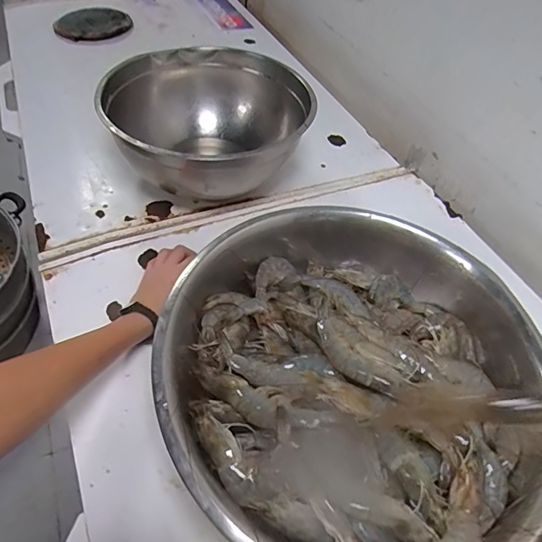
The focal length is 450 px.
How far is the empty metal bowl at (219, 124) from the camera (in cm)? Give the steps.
Edges: (94, 104), (318, 104)
Actual size ≈ 37.2 cm
Size in pixels = 318 − 94 = 224 px
Depth = focal length × actual size / size in pixels = 450 × 37.2 / 224 = 74.7 cm
